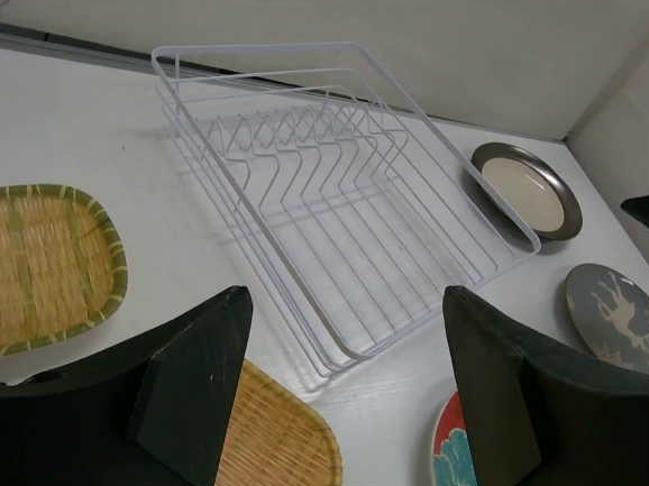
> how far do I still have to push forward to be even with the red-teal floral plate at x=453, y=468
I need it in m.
0.014 meters ahead.
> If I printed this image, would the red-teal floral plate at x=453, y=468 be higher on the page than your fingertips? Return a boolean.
False.
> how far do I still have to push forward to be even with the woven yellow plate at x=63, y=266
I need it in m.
0.155 meters ahead.
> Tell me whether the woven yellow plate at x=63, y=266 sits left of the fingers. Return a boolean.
True
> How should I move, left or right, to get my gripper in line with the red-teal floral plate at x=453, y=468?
My answer: right.
